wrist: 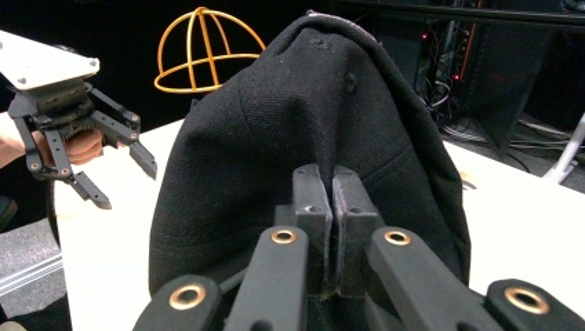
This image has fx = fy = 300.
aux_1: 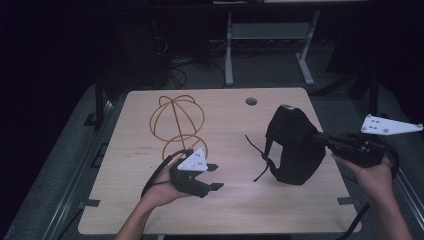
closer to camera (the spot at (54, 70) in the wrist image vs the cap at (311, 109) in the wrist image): The cap at (311, 109) in the wrist image
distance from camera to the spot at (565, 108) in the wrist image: 67.6 inches
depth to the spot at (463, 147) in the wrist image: 64.9 inches
